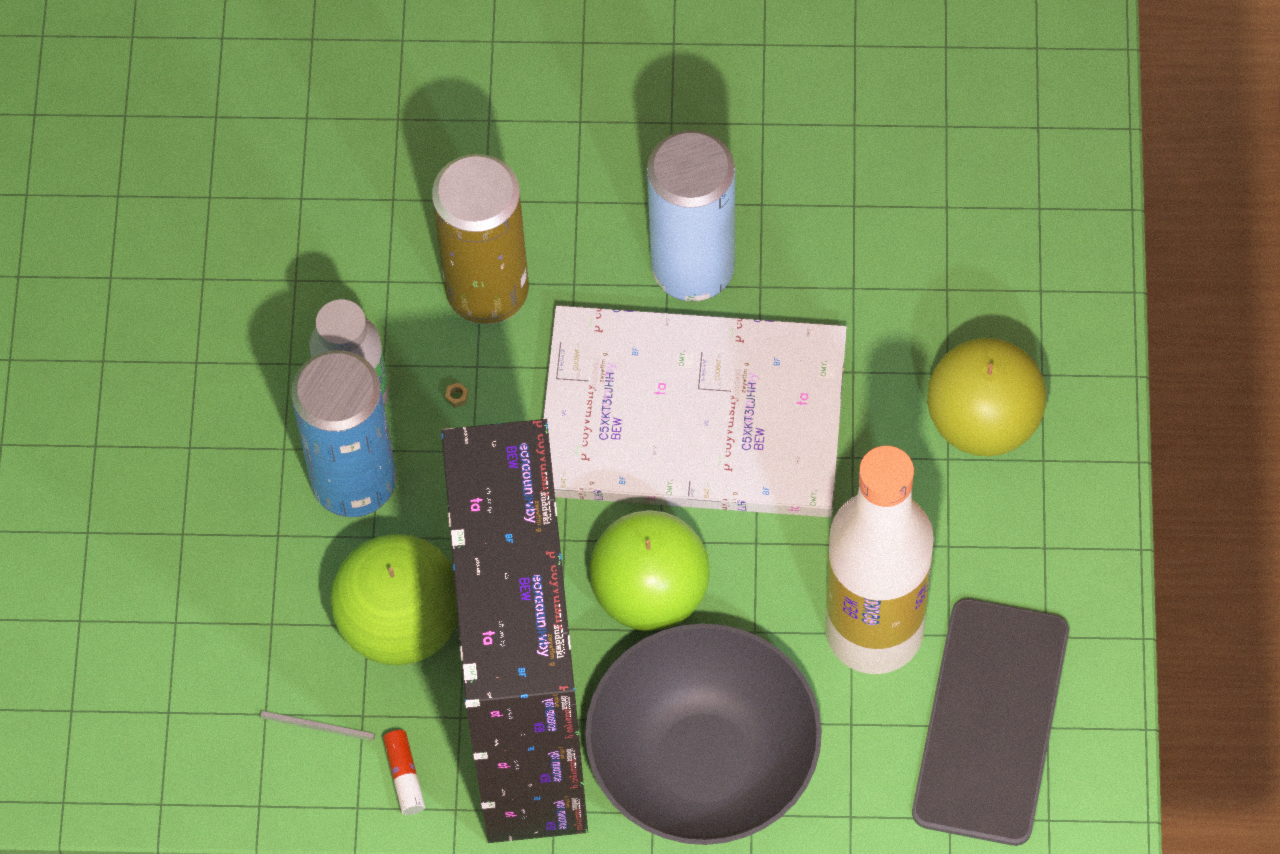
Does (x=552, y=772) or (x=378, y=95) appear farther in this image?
(x=378, y=95)

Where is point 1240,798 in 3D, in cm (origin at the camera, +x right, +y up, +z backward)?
(48.0, -29.7, -335.8)

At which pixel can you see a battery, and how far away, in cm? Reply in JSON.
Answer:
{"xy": [404, 772], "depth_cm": 250.9}

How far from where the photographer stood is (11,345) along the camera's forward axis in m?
2.652

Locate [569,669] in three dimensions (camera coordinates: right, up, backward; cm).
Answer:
(-3.9, -13.3, -230.3)

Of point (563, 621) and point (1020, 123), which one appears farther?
point (1020, 123)

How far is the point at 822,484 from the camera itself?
2.585 metres

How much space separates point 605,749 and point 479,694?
217mm

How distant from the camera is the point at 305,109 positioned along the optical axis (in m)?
2.721

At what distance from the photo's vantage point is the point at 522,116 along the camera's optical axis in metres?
2.715

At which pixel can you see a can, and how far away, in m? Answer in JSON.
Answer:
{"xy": [344, 433], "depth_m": 2.483}

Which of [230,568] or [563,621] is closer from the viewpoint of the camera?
[563,621]

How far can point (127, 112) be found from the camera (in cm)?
272.3

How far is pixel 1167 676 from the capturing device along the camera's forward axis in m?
3.404

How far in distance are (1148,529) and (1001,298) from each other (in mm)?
181

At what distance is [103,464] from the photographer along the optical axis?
2616mm

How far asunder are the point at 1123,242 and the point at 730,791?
0.448 meters

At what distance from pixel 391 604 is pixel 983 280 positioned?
446 mm

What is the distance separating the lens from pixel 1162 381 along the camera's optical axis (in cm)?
351.7
